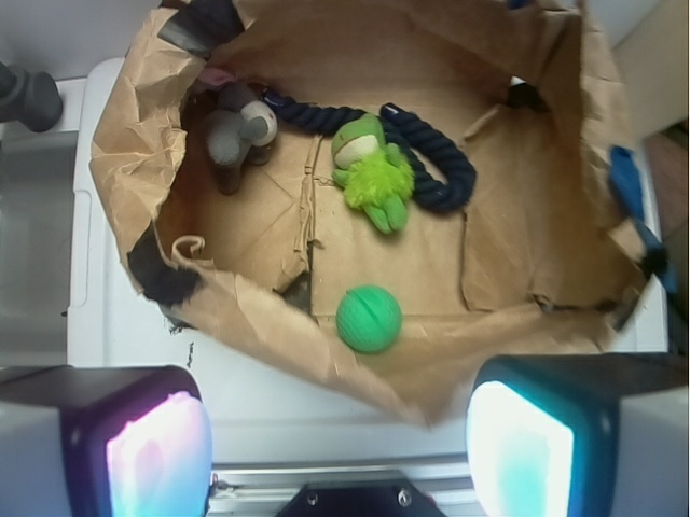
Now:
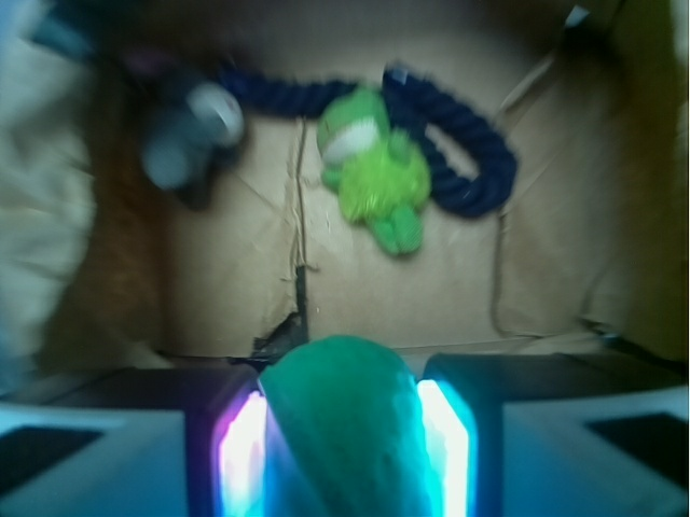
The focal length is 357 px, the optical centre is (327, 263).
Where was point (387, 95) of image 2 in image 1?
[384, 122]
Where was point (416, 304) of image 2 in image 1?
[399, 280]
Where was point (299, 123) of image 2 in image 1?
[316, 138]
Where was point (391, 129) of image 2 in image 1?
[387, 144]
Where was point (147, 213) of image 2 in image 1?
[186, 194]
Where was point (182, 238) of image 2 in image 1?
[214, 217]
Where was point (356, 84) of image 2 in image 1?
[363, 112]
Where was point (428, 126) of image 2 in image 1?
[411, 148]
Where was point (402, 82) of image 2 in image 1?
[395, 112]
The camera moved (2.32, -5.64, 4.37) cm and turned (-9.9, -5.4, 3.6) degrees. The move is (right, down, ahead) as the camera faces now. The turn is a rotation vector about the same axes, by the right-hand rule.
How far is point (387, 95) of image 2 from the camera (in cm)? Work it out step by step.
Same point in image 1: (384, 122)
Lens distortion: small
Without the rotation = (384, 122) rotated by (9.9, 5.4, -3.6) degrees = (414, 36)
Parallax in y = 36 - 95 = -59 px
Pixels from centre = 36 - 263 = -227 px
Depth = (focal length · move down - pixels from centre · move ahead) / parallax = (357 · (-5.64) - (-227) · 4.37) / (-59) = (-2013.48 - (-991.99)) / (-59) = -1021.49 / (-59) = 17.3 cm
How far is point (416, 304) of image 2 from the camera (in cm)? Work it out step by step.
Same point in image 1: (399, 280)
Lens distortion: small
Without the rotation = (399, 280) rotated by (9.9, 5.4, -3.6) degrees = (435, 212)
Parallax in y = 212 - 304 = -92 px
Pixels from centre = 212 - 263 = -51 px
Depth = (focal length · move down - pixels from centre · move ahead) / parallax = (357 · (-5.64) - (-51) · 4.37) / (-92) = (-2013.48 - (-222.87)) / (-92) = -1790.61 / (-92) = 19.5 cm
